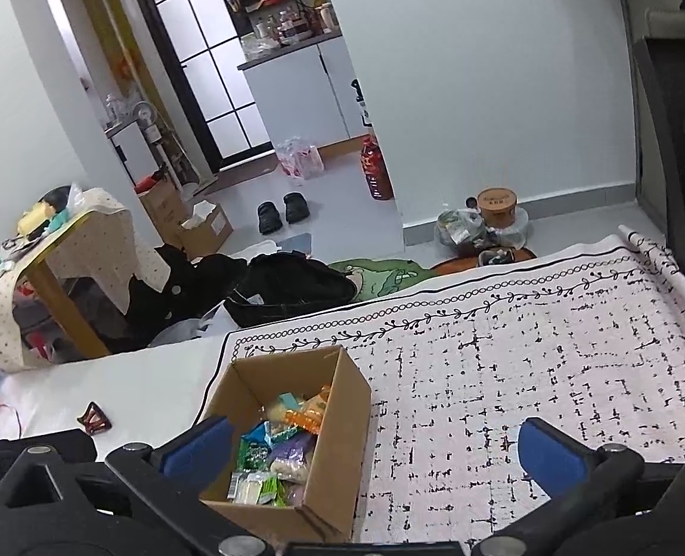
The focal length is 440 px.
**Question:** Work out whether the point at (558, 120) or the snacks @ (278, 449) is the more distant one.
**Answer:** The point at (558, 120).

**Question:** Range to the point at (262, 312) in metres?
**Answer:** 1.20 m.

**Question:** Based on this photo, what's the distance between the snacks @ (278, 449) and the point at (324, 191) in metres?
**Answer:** 1.90 m.

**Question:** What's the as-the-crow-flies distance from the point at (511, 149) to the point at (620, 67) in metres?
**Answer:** 0.49 m.

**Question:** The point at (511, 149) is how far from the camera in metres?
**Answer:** 1.35 m.

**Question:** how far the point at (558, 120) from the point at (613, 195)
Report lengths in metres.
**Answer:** 0.35 m.

